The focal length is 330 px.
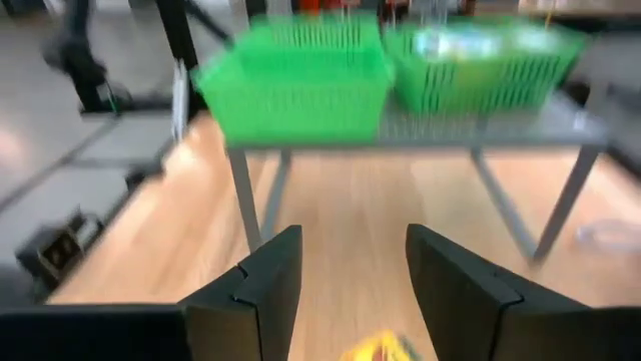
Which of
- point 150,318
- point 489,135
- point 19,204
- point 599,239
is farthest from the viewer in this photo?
point 19,204

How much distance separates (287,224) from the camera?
41.6 cm

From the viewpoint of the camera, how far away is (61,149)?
226.7cm

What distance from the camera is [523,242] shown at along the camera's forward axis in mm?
366

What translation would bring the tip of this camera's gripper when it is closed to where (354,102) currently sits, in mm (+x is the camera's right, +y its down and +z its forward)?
(14, -79, 138)

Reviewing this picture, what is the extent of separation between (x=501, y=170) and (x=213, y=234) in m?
0.422

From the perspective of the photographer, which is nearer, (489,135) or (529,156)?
(489,135)

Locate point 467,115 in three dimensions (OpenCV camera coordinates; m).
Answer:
(0.135, -0.061, 0.298)

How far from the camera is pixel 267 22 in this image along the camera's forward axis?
405mm

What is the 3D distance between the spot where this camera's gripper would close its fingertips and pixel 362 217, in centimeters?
31.3

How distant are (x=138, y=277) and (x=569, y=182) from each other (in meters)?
0.450

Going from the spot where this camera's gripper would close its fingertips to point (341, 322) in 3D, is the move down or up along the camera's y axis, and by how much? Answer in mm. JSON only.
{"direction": "down", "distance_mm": 115}

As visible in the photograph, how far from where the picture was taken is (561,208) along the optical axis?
0.995ft

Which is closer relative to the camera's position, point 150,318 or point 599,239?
point 150,318

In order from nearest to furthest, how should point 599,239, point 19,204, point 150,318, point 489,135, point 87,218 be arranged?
point 150,318, point 489,135, point 599,239, point 87,218, point 19,204

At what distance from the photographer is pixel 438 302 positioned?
8.1 centimetres

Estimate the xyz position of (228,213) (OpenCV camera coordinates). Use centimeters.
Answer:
(-12.7, 4.3, 43.9)

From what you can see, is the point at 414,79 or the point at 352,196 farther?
the point at 352,196

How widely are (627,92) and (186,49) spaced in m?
3.138

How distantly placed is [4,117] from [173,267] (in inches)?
141.53

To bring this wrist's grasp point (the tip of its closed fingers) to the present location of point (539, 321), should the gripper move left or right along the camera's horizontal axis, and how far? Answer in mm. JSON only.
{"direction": "right", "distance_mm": 23}

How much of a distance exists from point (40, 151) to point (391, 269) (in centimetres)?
283.5

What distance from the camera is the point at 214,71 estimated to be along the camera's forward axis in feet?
0.904

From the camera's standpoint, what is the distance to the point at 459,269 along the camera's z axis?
0.072 metres

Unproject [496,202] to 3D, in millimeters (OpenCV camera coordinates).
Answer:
(234, 27, 429)

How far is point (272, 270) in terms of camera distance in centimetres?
7.1

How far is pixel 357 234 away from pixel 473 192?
0.599 ft
